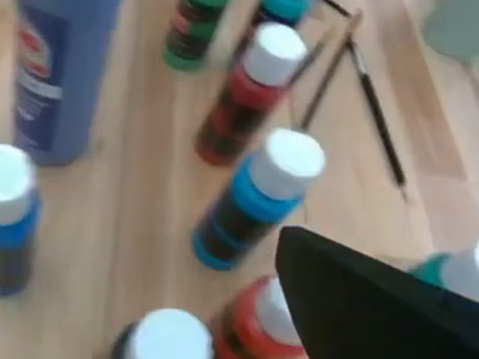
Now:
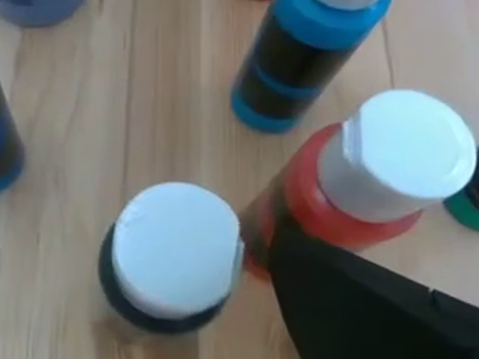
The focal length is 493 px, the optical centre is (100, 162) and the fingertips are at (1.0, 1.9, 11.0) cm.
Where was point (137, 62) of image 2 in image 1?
[124, 203]
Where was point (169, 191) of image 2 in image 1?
[168, 314]
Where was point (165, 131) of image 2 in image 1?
[143, 259]
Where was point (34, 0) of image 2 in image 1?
[53, 148]
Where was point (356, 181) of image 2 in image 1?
[280, 319]
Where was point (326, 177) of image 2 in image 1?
[260, 311]
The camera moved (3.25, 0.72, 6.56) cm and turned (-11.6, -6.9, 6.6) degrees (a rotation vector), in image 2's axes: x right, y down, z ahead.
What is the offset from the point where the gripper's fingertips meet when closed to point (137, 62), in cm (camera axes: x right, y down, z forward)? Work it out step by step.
Same point in image 1: (124, 203)
Lens distortion: small
Without the rotation = (124, 203) rotated by (11.6, 6.9, -6.6) degrees = (183, 96)
Disparity in x = 183 - 137 = 46 px
Pixels from centre = 183 - 100 = 83 px
Depth = (focal length * move right - pixels from centre * move ahead) / disparity = (493 * 3.25 - 83 * 6.56) / 46 = (1602.25 - 544.48) / 46 = 1057.77 / 46 = 23.0 cm
Right of the camera = (x - centre x) * depth / focal length = (137 - 100) * 23.0 / 493 = 1.7 cm
Down from the camera = (y - centre y) * depth / focal length = (62 - 162) * 23.0 / 493 = -4.7 cm
Offset = (right, down, depth) - fingertips = (1.7, -4.7, 23.0) - (1.0, 1.9, 11.0) = (0.7, -6.6, 12.0) cm
Between the fingers? no
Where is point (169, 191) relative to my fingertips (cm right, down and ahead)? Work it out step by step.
Same point in image 1: (168, 314)
Lens distortion: small
Without the rotation = (168, 314) rotated by (11.6, 6.9, -6.6) degrees = (237, 200)
Disparity in x = 237 - 169 = 68 px
Pixels from centre = 237 - 100 = 137 px
Depth = (focal length * move right - pixels from centre * move ahead) / disparity = (493 * 3.25 - 137 * 6.56) / 68 = (1602.25 - 898.72) / 68 = 703.53 / 68 = 10.3 cm
Right of the camera = (x - centre x) * depth / focal length = (169 - 100) * 10.3 / 493 = 1.4 cm
Down from the camera = (y - centre y) * depth / focal length = (191 - 162) * 10.3 / 493 = 0.6 cm
Offset = (right, down, depth) - fingertips = (1.4, 0.6, 10.3) - (1.0, 1.9, 11.0) = (0.4, -1.3, -0.7) cm
Between the fingers? maybe
